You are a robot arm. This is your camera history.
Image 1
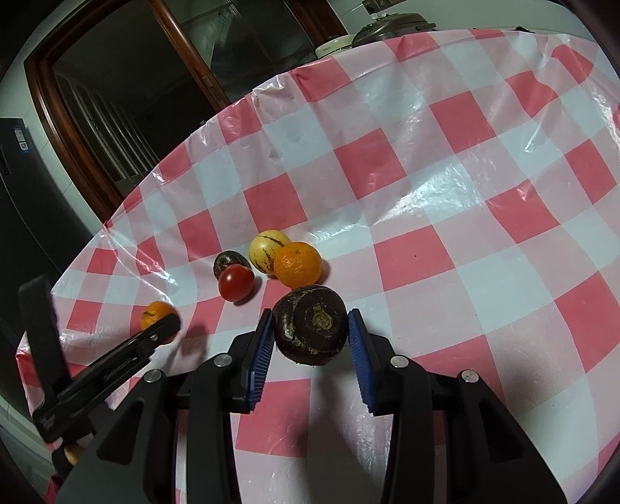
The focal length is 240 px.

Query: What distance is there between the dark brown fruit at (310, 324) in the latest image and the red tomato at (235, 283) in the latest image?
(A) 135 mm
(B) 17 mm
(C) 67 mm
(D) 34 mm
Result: A
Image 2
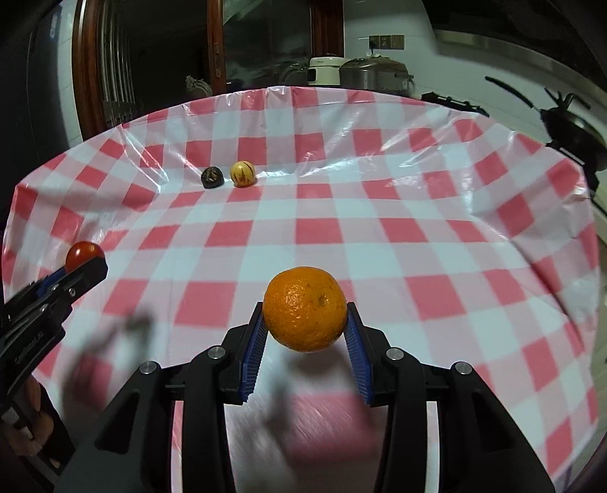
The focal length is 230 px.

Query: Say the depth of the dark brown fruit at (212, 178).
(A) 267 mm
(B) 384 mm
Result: B
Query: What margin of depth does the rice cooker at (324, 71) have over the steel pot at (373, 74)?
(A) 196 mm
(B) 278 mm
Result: A
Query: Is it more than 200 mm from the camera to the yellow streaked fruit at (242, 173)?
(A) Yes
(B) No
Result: A
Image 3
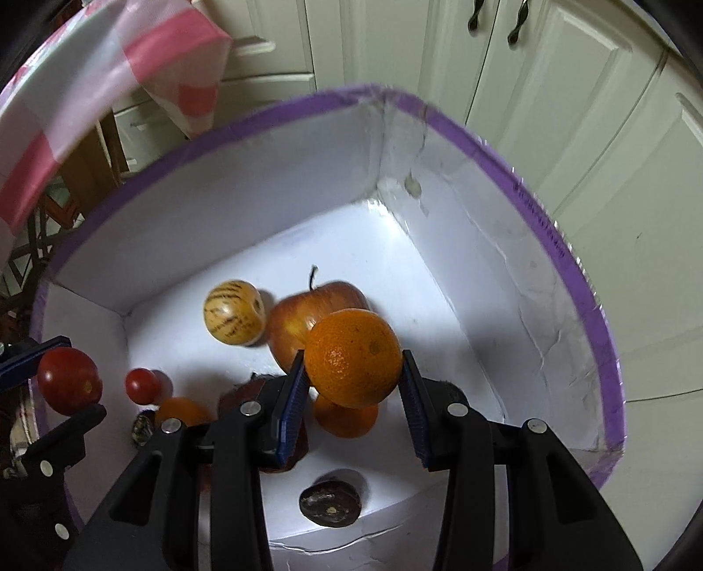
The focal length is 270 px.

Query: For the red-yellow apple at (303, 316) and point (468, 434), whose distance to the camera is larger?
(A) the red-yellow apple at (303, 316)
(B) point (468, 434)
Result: A
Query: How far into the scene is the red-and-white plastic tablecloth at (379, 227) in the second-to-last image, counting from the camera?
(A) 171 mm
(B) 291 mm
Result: B
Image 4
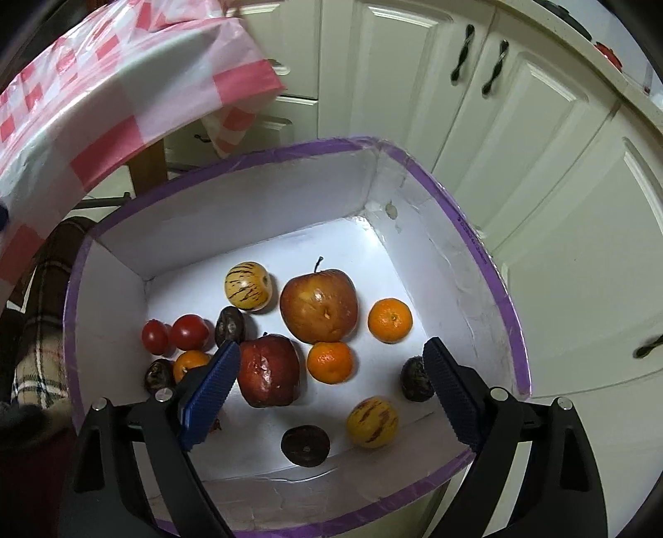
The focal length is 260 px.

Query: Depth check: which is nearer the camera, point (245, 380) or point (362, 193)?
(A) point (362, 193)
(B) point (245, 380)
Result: B
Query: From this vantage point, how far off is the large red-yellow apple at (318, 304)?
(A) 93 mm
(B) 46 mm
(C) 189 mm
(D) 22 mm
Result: C
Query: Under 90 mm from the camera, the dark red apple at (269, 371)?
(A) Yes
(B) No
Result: B
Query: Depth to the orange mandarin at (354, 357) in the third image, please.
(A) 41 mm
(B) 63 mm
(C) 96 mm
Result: C
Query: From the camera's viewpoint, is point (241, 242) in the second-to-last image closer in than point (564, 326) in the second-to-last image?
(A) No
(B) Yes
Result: A
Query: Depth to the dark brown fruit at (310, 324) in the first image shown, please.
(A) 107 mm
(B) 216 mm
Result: A
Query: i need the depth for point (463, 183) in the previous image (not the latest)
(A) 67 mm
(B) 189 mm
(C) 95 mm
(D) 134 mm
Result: D
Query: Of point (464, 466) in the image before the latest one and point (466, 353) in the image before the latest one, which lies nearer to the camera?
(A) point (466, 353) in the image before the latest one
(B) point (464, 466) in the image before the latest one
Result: B
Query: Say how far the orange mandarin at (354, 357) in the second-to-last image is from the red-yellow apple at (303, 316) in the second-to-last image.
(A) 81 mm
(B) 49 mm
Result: B
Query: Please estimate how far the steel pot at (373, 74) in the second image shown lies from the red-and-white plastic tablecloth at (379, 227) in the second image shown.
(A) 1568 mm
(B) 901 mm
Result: B
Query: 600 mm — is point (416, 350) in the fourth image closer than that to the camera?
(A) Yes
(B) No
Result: A
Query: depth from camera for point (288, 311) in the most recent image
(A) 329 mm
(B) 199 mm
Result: B
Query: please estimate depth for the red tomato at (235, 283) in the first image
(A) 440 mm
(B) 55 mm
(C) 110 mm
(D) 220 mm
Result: D
